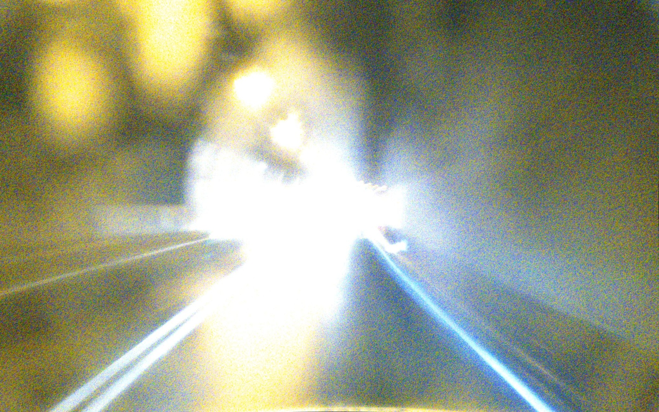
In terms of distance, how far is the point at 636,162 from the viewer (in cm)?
615

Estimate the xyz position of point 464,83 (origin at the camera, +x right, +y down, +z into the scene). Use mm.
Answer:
(2955, -2598, 12670)

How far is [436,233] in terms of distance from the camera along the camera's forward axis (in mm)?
17236

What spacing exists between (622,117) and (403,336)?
11.5 ft

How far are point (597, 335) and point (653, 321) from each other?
68 centimetres

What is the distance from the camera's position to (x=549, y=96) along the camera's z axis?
822 cm

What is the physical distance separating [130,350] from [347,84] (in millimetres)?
12680

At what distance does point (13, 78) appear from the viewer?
1515cm

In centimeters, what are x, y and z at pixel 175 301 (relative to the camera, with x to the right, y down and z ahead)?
(-226, 134, 785)

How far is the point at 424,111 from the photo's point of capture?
58.2 feet

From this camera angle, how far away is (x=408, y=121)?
2122 cm

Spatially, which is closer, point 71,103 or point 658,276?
point 658,276

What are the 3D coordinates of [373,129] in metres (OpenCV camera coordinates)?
(1.94, -3.44, 27.53)

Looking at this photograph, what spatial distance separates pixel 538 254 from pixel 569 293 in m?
1.24

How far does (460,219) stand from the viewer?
47.3ft

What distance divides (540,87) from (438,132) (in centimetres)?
818

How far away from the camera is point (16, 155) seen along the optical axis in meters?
16.8

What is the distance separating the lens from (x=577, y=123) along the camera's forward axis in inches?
296

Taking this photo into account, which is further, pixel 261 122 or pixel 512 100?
pixel 261 122

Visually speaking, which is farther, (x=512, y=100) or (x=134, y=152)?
(x=134, y=152)

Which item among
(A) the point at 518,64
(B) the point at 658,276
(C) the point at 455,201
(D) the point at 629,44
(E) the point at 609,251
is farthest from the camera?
(C) the point at 455,201

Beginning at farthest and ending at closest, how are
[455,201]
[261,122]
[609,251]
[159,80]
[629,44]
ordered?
[261,122] > [159,80] > [455,201] > [609,251] > [629,44]

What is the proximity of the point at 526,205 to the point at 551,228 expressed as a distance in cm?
114
